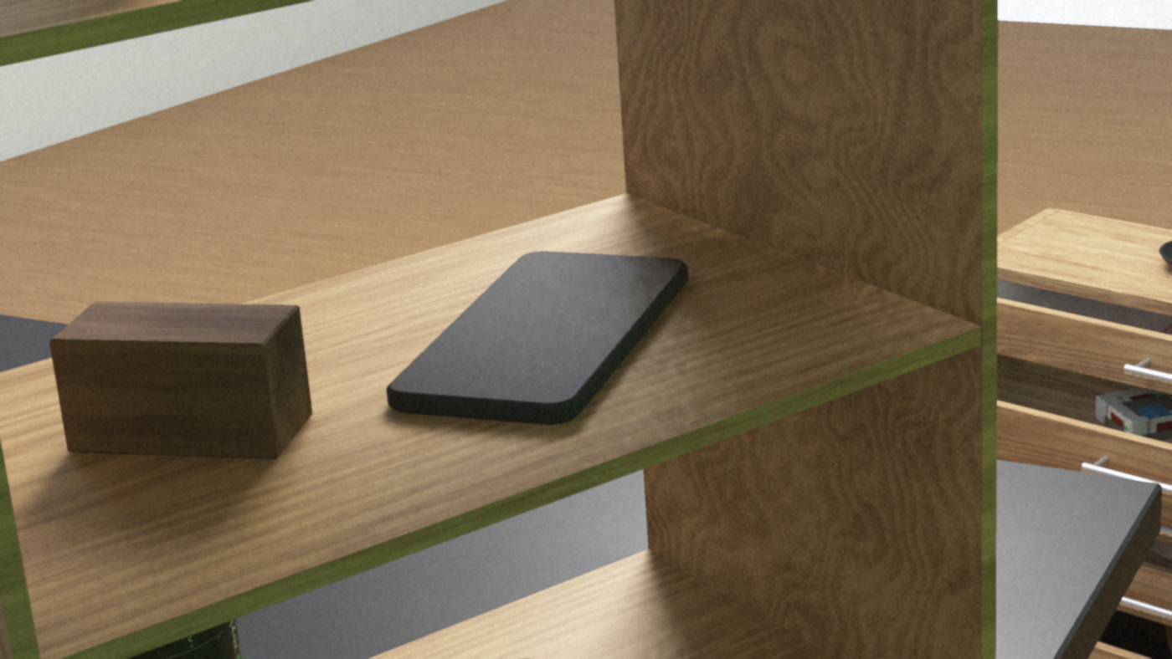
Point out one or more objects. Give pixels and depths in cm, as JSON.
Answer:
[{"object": "phone", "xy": [540, 338], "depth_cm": 83.0}]

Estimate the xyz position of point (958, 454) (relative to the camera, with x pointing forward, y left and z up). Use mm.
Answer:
(864, -146, -49)

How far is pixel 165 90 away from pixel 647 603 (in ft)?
13.78

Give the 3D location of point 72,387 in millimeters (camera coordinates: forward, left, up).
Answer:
(769, 179, -20)

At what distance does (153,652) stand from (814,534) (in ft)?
0.96

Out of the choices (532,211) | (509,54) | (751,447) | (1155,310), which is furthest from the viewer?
(509,54)

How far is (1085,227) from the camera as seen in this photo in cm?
266.6

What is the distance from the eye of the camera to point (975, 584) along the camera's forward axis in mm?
877

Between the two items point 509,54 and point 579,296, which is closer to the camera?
point 579,296

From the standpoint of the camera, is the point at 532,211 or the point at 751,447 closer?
the point at 751,447

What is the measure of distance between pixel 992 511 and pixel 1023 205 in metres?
3.26

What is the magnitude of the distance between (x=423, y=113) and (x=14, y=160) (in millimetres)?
888

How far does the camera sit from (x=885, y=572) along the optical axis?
92.4 cm

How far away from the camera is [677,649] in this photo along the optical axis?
3.237 ft

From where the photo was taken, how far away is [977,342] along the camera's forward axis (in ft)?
2.74

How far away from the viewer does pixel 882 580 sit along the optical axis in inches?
36.51

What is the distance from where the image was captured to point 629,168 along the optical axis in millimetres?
1003

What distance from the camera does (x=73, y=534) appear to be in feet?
2.36
